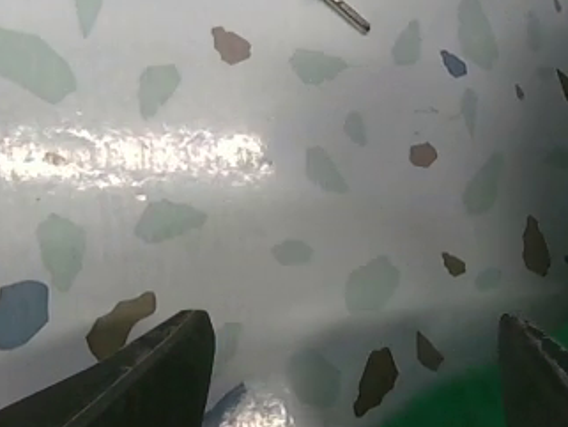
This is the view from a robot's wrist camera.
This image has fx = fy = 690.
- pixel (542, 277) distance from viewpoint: 0.23 metres
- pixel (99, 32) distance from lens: 0.17 metres
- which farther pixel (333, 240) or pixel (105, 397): Pixel (333, 240)
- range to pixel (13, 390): 0.16 metres
